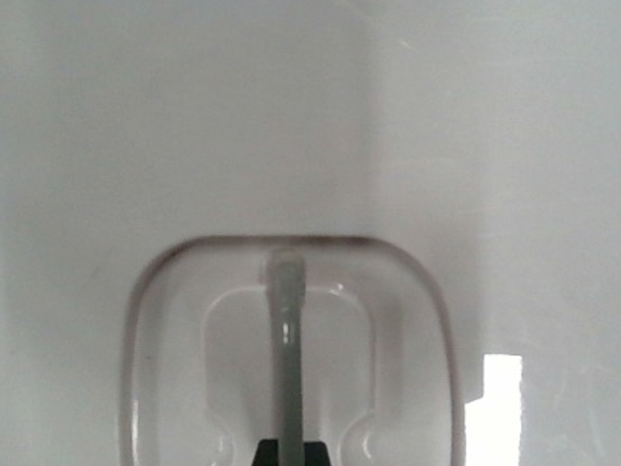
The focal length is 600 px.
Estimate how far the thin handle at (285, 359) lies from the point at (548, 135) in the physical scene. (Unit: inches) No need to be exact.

roughly 4 inches

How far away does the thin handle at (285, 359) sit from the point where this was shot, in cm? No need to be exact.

roughly 17 centimetres

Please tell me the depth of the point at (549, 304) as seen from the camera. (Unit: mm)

roughly 172 millimetres

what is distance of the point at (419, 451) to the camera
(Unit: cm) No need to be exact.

roughly 18 centimetres

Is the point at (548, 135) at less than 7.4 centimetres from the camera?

no

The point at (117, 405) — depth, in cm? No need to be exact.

roughly 19 centimetres

